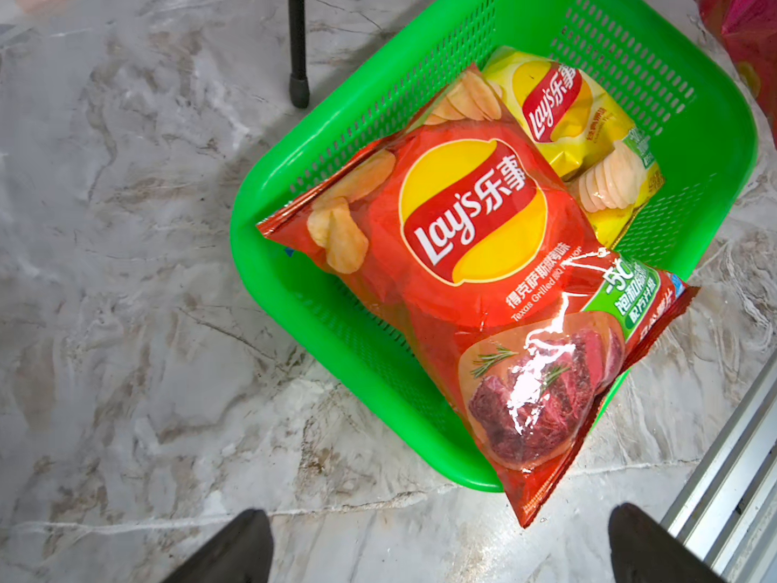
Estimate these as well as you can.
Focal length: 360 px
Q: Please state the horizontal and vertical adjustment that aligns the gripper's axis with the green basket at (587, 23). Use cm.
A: Move the gripper 13.1 cm to the right and 15.9 cm up.
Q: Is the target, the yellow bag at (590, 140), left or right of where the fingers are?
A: Right.
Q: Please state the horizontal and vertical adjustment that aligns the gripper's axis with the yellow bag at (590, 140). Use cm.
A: Aligning the claw with the yellow bag at (590, 140) in the end effector's frame takes 12.1 cm to the right and 7.3 cm up.
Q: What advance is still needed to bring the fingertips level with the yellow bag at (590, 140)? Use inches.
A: 10.0 in or so.
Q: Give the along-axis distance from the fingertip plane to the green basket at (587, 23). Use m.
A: Roughly 0.334 m.
